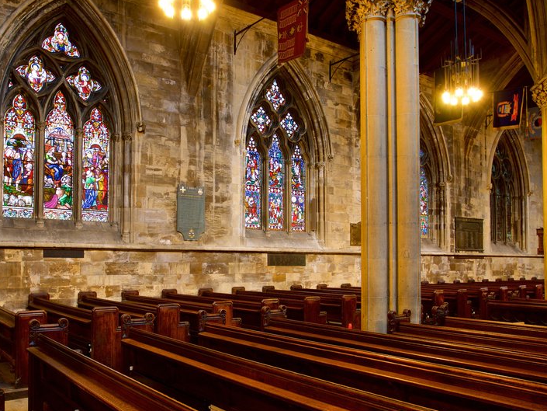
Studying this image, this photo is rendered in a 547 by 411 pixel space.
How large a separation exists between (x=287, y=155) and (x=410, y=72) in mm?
7970

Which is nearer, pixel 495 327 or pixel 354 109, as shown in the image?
pixel 495 327

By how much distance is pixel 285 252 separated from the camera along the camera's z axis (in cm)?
1527

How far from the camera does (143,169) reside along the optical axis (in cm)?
1292

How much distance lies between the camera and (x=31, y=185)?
38.7 ft

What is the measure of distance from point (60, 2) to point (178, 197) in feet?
17.1

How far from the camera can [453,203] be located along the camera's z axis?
21.3 meters

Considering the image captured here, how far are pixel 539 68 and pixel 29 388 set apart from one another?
13578 millimetres

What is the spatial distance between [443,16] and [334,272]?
8.76 m

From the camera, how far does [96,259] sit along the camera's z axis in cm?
1191

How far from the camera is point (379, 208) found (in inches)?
338

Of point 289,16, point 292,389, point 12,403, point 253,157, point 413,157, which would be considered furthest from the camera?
point 253,157

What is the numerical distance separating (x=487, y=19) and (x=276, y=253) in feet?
30.9

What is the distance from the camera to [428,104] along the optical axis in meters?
20.5

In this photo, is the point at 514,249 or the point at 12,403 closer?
the point at 12,403

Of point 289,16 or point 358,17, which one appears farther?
point 289,16

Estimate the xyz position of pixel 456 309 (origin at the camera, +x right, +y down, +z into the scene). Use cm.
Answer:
(347, 198, 1062)

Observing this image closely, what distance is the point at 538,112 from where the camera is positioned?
2422 cm

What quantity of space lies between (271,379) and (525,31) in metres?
15.5

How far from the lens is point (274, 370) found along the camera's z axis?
144 inches

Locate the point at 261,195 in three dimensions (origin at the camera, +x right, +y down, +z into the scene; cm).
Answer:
(-35, -30, 1601)

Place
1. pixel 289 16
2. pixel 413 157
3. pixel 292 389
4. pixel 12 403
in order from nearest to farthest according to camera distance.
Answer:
pixel 292 389, pixel 12 403, pixel 413 157, pixel 289 16

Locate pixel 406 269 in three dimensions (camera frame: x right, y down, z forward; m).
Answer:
(2.02, 0.98, 8.47)
